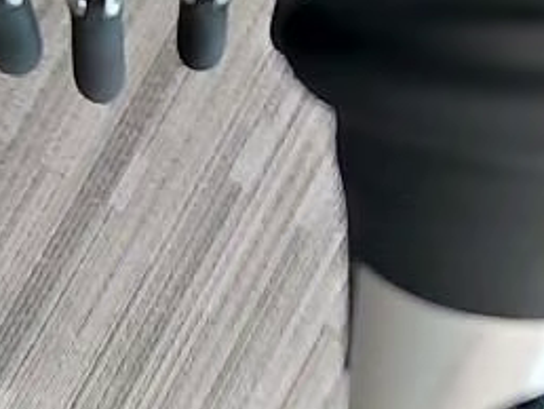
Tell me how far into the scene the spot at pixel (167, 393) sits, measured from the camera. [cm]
69.3 centimeters
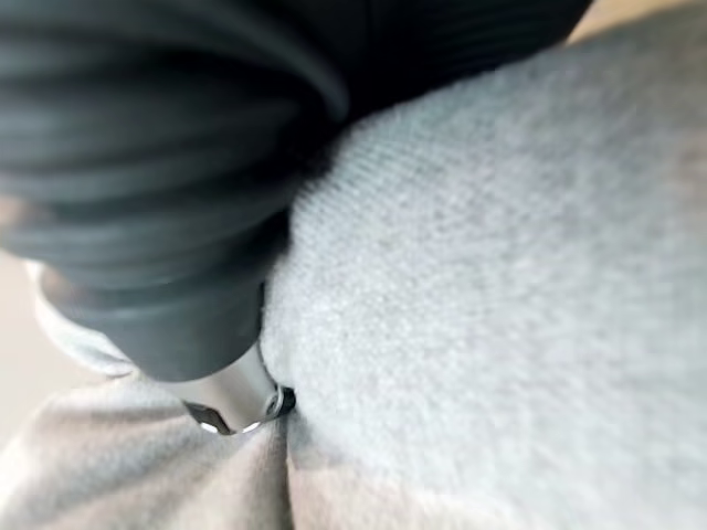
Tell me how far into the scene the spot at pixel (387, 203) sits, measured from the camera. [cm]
6.1 centimeters
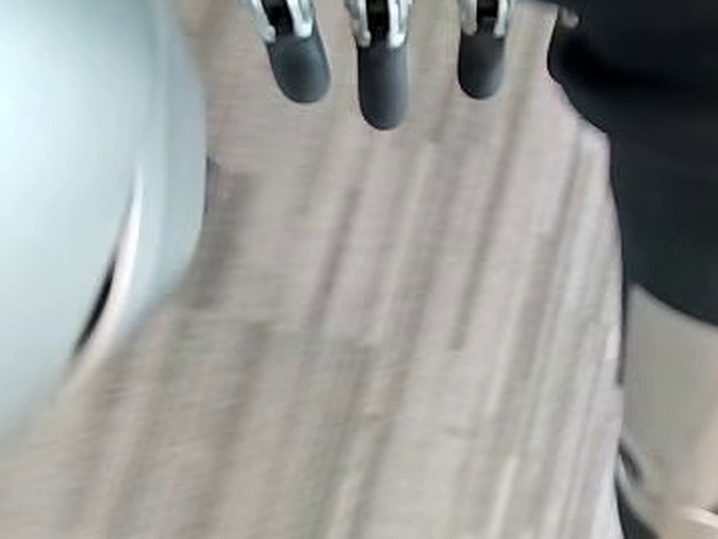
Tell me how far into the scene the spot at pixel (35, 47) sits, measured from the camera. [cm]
15.3 centimeters
